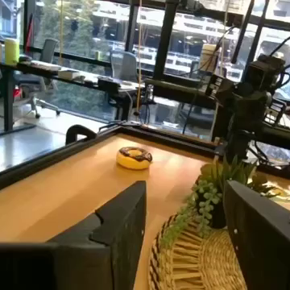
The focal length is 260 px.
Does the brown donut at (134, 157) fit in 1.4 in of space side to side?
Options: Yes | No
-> No
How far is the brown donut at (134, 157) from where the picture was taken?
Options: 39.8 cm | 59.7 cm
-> 59.7 cm
